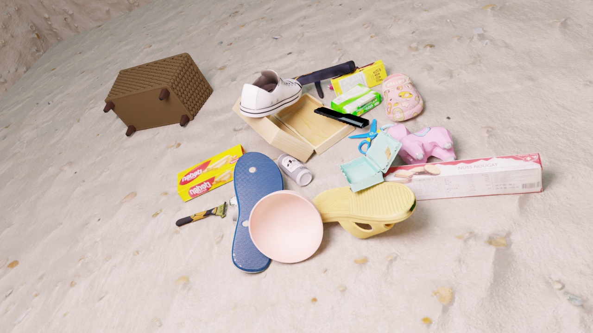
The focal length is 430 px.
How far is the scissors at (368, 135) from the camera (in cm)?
103.4
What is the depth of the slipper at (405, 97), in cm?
106.7
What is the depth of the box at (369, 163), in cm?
89.1
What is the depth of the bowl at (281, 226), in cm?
86.0
